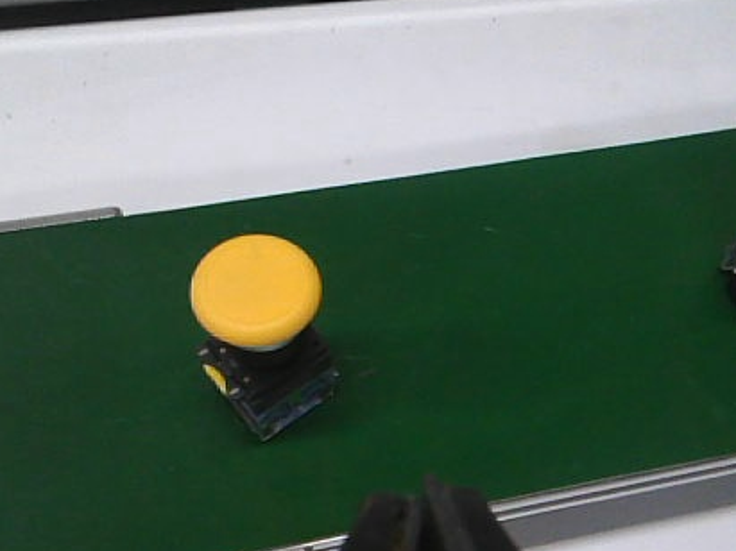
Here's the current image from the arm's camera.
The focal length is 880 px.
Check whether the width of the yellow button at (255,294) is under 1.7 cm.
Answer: no
